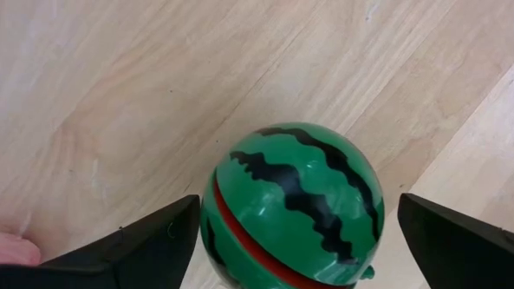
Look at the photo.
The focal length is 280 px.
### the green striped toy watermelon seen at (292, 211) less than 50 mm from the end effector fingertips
Yes

